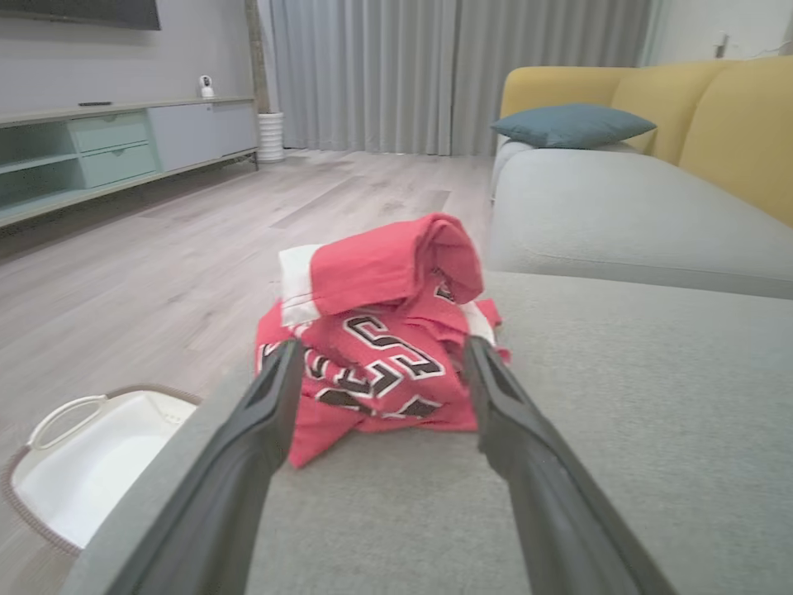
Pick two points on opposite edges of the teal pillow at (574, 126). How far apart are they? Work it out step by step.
Physical size ≈ 65.4 cm
Endpoints: (491, 126), (655, 126)
Size in pixels = 655 - 491 = 164 px
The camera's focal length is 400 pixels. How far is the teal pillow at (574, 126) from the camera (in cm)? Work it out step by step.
Depth = focal length × physical size / size in pixels = 400 × 65.4 / 164 = 159.5 cm
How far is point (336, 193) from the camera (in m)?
2.377
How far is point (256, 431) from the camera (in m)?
0.077
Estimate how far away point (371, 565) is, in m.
0.206
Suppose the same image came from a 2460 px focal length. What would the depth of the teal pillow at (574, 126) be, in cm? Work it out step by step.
Depth = focal length × physical size / size in pixels = 2460 × 65.4 / 164 = 981.0 cm
